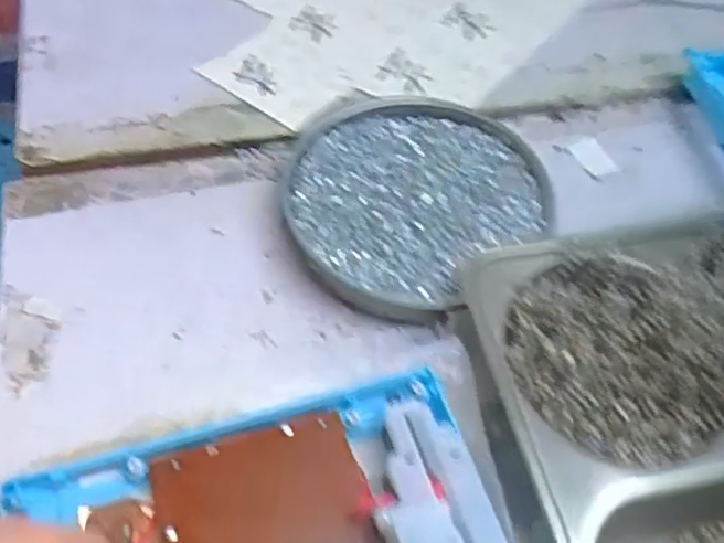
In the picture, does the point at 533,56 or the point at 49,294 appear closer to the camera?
the point at 49,294

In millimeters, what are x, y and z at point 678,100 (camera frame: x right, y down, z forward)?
(202, -109, 450)

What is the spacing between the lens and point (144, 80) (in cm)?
42.6

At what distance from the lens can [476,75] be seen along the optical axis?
0.44 metres

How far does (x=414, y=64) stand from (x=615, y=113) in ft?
0.43

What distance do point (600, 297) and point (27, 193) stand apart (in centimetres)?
29.5

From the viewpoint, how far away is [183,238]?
36.7 centimetres

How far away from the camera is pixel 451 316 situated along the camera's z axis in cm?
33.4

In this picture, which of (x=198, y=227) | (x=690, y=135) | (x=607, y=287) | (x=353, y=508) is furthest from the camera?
(x=690, y=135)

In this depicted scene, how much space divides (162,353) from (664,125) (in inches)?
12.96

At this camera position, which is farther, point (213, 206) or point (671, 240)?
point (213, 206)

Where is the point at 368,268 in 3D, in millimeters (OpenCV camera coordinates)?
(3, -1, 354)

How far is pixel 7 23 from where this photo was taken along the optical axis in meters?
1.10

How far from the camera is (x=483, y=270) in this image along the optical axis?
0.32 metres

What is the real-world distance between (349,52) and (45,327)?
0.25 meters

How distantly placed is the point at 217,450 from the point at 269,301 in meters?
0.10

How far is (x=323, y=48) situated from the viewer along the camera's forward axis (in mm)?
454

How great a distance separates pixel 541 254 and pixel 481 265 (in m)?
0.03

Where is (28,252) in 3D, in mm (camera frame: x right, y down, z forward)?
(-167, -10, 353)

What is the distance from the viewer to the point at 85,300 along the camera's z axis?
343mm

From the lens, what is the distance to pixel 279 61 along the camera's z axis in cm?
44.2

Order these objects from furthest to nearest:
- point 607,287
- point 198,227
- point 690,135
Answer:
point 690,135, point 198,227, point 607,287
